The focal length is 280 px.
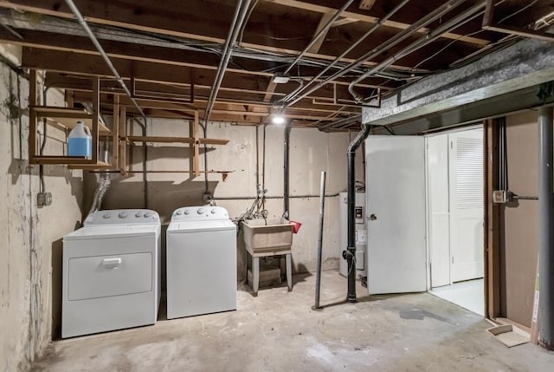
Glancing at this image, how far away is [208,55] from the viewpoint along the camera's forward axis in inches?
81.0

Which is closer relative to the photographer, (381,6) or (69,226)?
(381,6)

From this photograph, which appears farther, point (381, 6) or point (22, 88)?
point (22, 88)

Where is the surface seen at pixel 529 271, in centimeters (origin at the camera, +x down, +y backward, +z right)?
(75, -246, 221)

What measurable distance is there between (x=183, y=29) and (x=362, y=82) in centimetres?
159

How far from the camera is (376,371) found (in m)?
1.98

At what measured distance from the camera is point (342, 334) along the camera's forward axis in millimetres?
2477

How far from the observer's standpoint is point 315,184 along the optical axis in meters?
4.27

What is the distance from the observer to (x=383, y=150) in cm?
334

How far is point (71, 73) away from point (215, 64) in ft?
3.60

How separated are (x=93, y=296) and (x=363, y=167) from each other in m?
3.83

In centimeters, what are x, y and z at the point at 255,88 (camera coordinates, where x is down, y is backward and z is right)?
(-92, -264, -20)

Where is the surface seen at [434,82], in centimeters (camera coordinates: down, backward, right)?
(-82, -224, 126)

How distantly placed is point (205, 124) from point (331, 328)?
2.84 meters

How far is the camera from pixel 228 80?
2557 mm

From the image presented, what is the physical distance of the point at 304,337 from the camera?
2.43 m

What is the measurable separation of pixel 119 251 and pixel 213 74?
181 centimetres

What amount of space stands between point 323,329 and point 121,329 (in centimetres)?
185

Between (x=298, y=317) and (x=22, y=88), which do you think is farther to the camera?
(x=298, y=317)

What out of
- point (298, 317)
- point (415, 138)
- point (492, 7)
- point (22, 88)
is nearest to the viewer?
point (492, 7)

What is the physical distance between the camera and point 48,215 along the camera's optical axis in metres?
2.37

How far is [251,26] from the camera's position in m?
1.74

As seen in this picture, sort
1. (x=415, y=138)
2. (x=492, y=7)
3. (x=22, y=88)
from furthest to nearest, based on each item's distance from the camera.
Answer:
(x=415, y=138)
(x=22, y=88)
(x=492, y=7)
